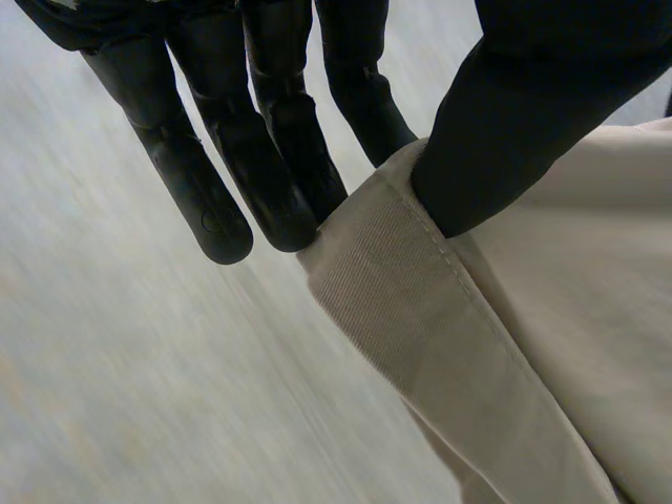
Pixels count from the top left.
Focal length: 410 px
Give the depth of the spot at (168,441) relative to the camera.
1) 97.1 centimetres
2) 61.7 centimetres
2)
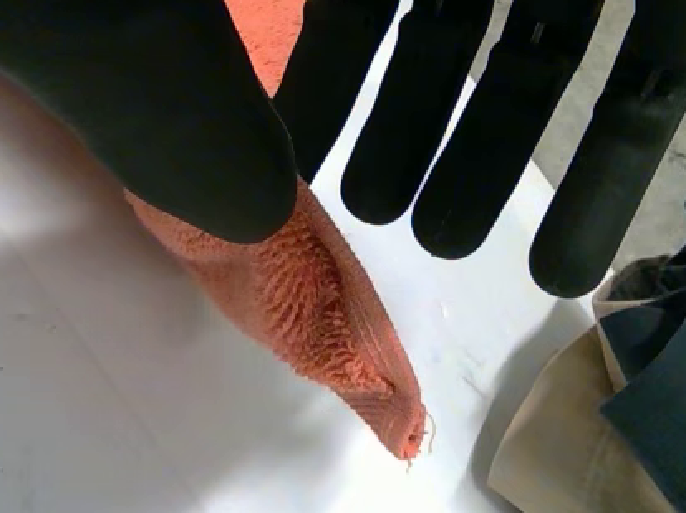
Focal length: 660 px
Give the depth of the spot at (211,465) relative to the camera.
1) 6.1 centimetres
2) 10.3 centimetres
3) 17.4 centimetres
3)
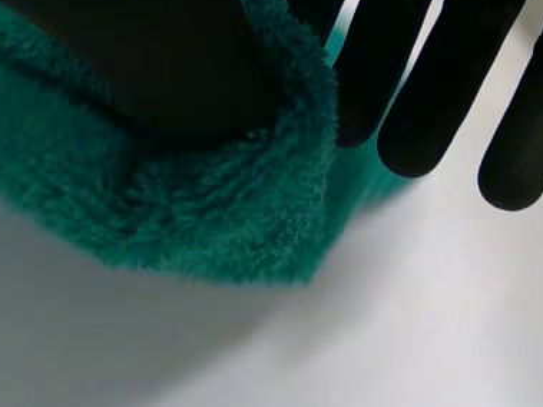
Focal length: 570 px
Give the depth of the spot at (37,252) relative to the camera.
1) 25.6 centimetres
2) 14.8 centimetres
2)
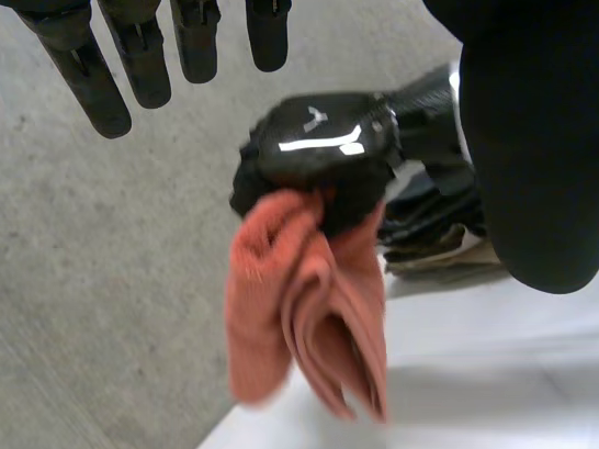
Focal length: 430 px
Give the depth of the spot at (9,237) relative to the camera.
1) 95.5 centimetres
2) 59.0 centimetres
2)
